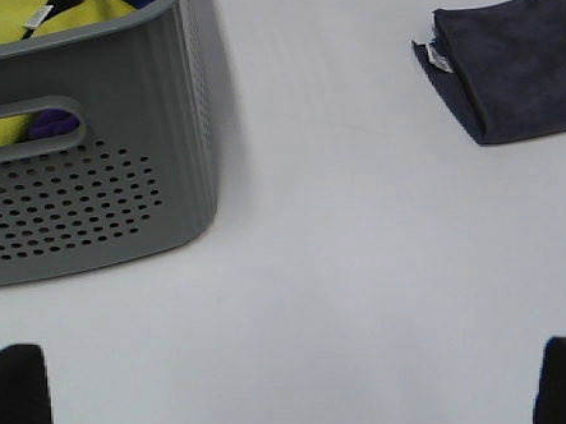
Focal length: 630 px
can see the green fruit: no
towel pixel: 543,55
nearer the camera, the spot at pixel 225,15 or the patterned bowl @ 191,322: can't see any patterned bowl
